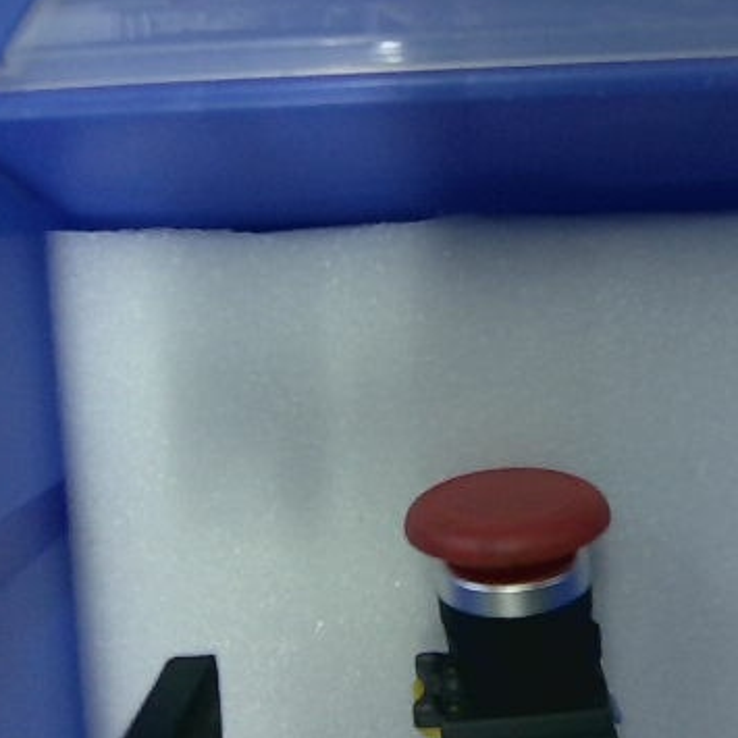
Q1. Suppose the red button at (x=506, y=526) and the white foam swapped positions. From the camera's view, which side of the red button at (x=506, y=526) would the white foam sit on, right or left?
A1. right

Q2. If y grows downward from the top of the photo, does the red button at (x=506, y=526) have a bigger y than the white foam?
A2. yes

Q3. Which direction, left or right in the image, do you nudge the red button at (x=506, y=526) to move it nearer the white foam?
A3. left

Q4. If objects in the photo were listed from top to bottom, which of the white foam or the red button at (x=506, y=526) would come later?
A4. the red button

